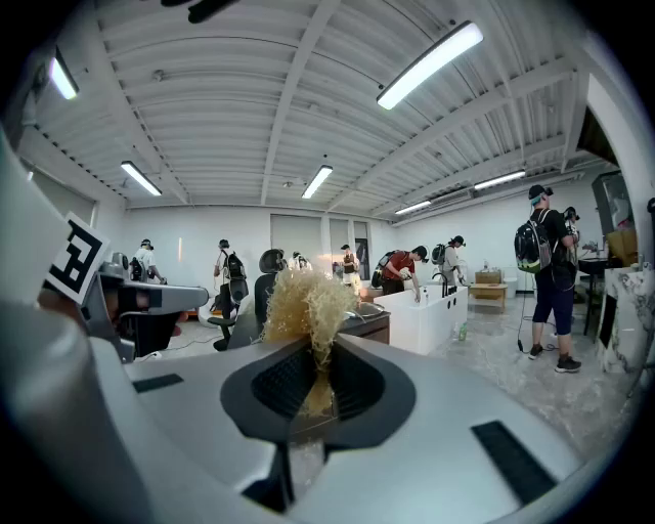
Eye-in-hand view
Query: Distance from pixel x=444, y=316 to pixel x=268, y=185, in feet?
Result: roughly 12.7 feet
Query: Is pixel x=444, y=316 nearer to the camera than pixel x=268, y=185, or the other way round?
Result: pixel x=444, y=316
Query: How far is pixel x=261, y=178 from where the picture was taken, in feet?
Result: roughly 9.2 feet
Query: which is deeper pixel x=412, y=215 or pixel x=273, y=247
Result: pixel x=412, y=215
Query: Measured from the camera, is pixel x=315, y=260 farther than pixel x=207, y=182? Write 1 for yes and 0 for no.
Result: 1
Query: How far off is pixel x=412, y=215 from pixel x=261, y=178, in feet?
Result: roughly 15.0 feet
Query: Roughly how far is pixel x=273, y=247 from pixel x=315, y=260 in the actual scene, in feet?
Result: roughly 4.1 feet
